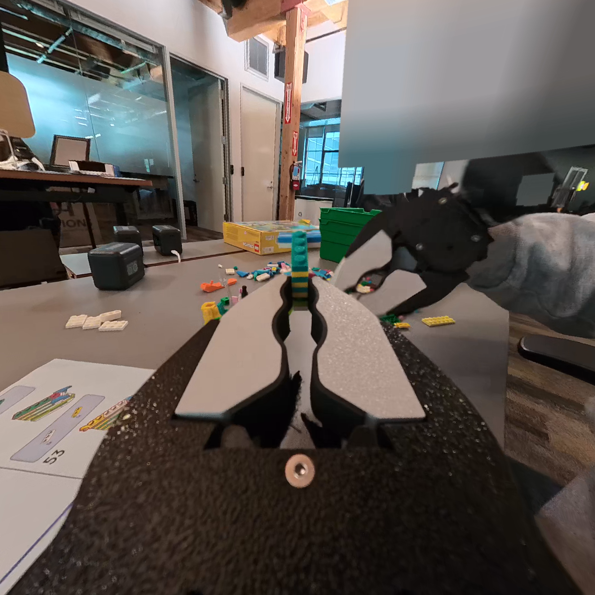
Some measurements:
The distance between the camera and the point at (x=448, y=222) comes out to 21 centimeters.
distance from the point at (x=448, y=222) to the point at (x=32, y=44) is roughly 427 centimeters
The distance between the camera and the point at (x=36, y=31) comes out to 244 centimeters.
